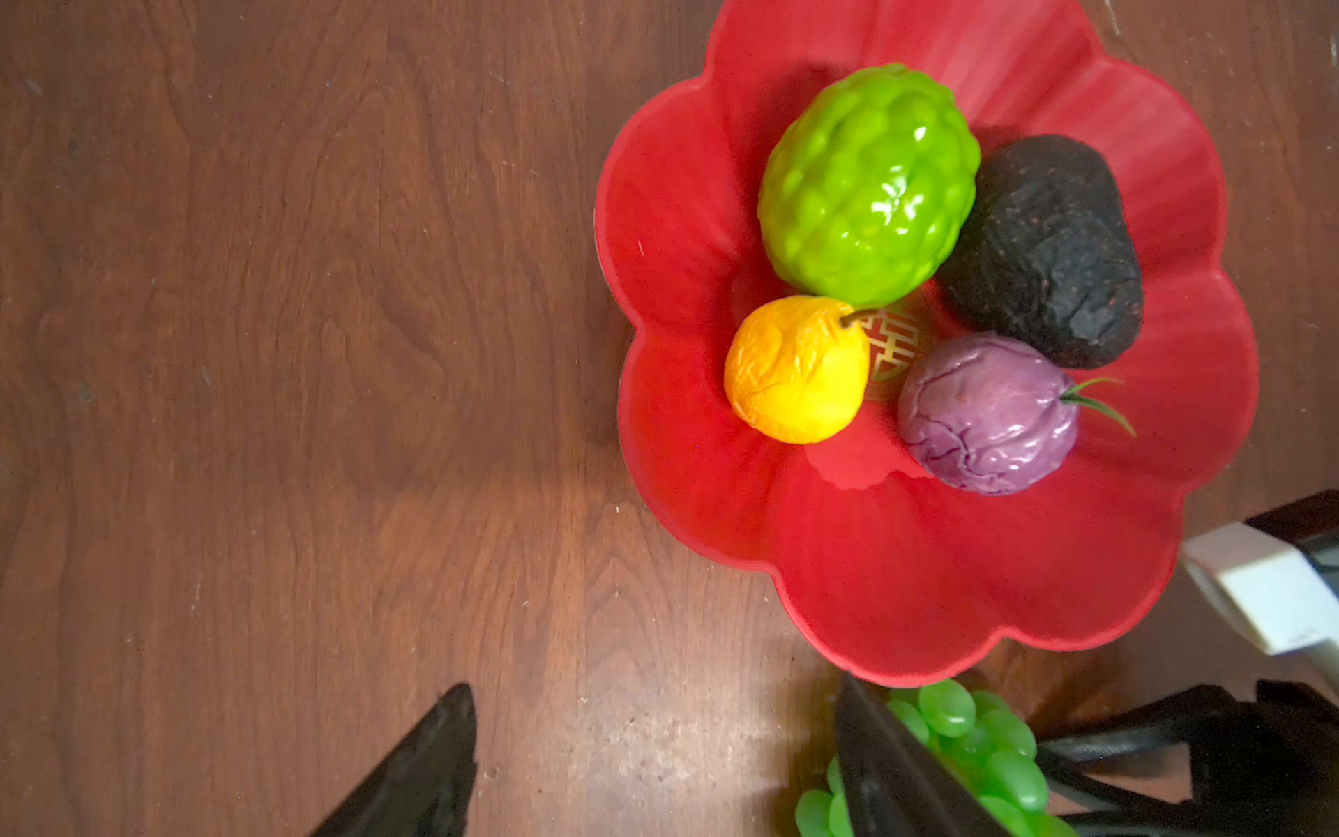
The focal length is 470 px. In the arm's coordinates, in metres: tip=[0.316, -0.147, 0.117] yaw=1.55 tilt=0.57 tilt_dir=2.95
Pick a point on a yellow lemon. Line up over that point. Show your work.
Yellow lemon: pixel (797, 364)
Where the gripper would land: (627, 584)
Offset right in the image ~ 0.054 m
Offset up in the image ~ 0.076 m
Image right, in the arm's axes = (cos(yaw), sin(yaw)) = (cos(1.55), sin(1.55)) = (0.021, 1.000)
Image up, in the arm's axes = (-sin(yaw), cos(yaw)) = (-1.000, 0.021)
Move = offset right * image right + offset up * image up = 0.054 * (0.021, 1.000) + 0.076 * (-1.000, 0.021) = (-0.075, 0.056) m
Target = tip + move = (0.316, -0.147) + (-0.075, 0.056) = (0.241, -0.091) m
Length of the move = sqrt((-0.075)**2 + 0.056**2) = 0.094 m
Already lined up (within 0.02 m)? 0.094 >= 0.02, so no
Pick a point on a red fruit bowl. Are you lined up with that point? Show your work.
Red fruit bowl: pixel (913, 570)
Where the gripper would land: (627, 584)
Offset right in the image ~ 0.105 m
Offset up in the image ~ 0.008 m
Image right, in the arm's axes = (cos(yaw), sin(yaw)) = (cos(1.55), sin(1.55)) = (0.021, 1.000)
Image up, in the arm's axes = (-sin(yaw), cos(yaw)) = (-1.000, 0.021)
Move = offset right * image right + offset up * image up = 0.105 * (0.021, 1.000) + 0.008 * (-1.000, 0.021) = (-0.006, 0.105) m
Target = tip + move = (0.316, -0.147) + (-0.006, 0.105) = (0.310, -0.042) m
Length of the move = sqrt((-0.006)**2 + 0.105**2) = 0.105 m
Lined up (within 0.02 m)? 0.105 >= 0.02, so no
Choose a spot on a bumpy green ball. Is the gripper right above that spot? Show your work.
Bumpy green ball: pixel (867, 196)
Where the gripper would land: (627, 584)
Offset right in the image ~ 0.076 m
Offset up in the image ~ 0.128 m
Image right, in the arm's axes = (cos(yaw), sin(yaw)) = (cos(1.55), sin(1.55)) = (0.021, 1.000)
Image up, in the arm's axes = (-sin(yaw), cos(yaw)) = (-1.000, 0.021)
Move = offset right * image right + offset up * image up = 0.076 * (0.021, 1.000) + 0.128 * (-1.000, 0.021) = (-0.126, 0.079) m
Target = tip + move = (0.316, -0.147) + (-0.126, 0.079) = (0.190, -0.068) m
Length of the move = sqrt((-0.126)**2 + 0.079**2) = 0.149 m
Lined up (within 0.02 m)? 0.149 >= 0.02, so no
